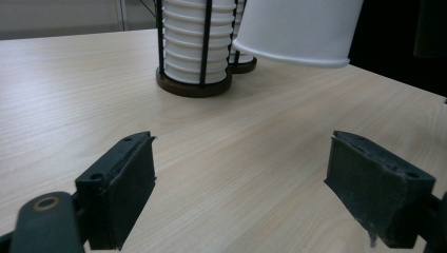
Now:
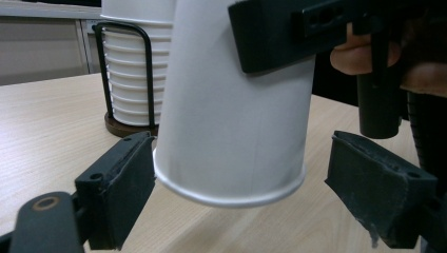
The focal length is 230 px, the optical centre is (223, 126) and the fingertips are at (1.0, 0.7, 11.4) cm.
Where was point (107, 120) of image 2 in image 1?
[158, 75]
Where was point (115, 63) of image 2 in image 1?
[172, 18]
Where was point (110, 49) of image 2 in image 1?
[168, 2]
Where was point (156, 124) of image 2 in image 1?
[206, 84]
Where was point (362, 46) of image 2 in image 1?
out of view
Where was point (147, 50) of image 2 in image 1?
[207, 5]
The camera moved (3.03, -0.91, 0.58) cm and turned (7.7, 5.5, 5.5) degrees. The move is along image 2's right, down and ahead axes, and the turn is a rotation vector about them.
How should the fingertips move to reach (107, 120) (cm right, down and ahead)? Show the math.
Same point in image 1: (158, 75)
Lens distortion: small
With the camera's turn undone = (158, 75) rotated by (-7.7, -5.5, -5.5) degrees = (132, 113)
Parallax in x = 132 - 107 = 25 px
Pixels from centre = 132 - 223 = -91 px
Depth = (focal length * move right - pixels from centre * move ahead) / parallax = (230 * 3.03 - (-91) * 0.58) / 25 = (696.9 - (-52.78)) / 25 = 749.68 / 25 = 30.0 cm
Right of the camera ≈ -15.3 cm
Down from the camera ≈ -0.8 cm
Offset = (right, down, depth) - fingertips = (-15.3, -0.8, 30.0) - (1.0, 0.7, 11.4) = (-16.3, -1.5, 18.6) cm
If I closed now, would that point be between the fingertips? no
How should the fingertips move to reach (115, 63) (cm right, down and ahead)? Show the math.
Same point in image 1: (172, 18)
Lens distortion: small
With the camera's turn undone = (172, 18) rotated by (-7.7, -5.5, -5.5) degrees = (143, 57)
Parallax in x = 143 - 115 = 28 px
Pixels from centre = 143 - 223 = -80 px
Depth = (focal length * move right - pixels from centre * move ahead) / parallax = (230 * 3.03 - (-80) * 0.58) / 28 = (696.9 - (-46.4)) / 28 = 743.3 / 28 = 26.5 cm
Right of the camera ≈ -12.6 cm
Down from the camera ≈ -7.3 cm
Offset = (right, down, depth) - fingertips = (-12.6, -7.3, 26.5) - (1.0, 0.7, 11.4) = (-13.6, -8.0, 15.1) cm
If I closed now, would that point be between the fingertips? no
